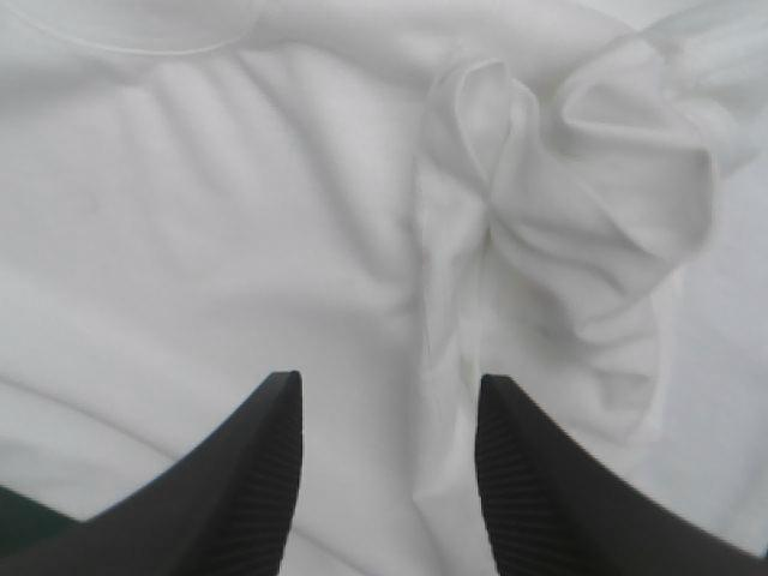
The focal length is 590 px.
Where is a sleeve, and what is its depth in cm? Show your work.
Location: (567, 197)
Edge pixels: (423, 141), (706, 239)
Apparent size = √((706 - 423)² + (239 - 141)²) = 299 px
Actual size ≈ 8.2 cm
Distance from the camera = focal length × actual size / apparent size = 590 × 8.2 / 299 = 16.2 cm
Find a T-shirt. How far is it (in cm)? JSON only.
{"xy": [399, 201], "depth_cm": 18.8}
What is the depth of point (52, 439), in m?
0.26
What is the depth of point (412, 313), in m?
0.20
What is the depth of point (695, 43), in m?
0.15
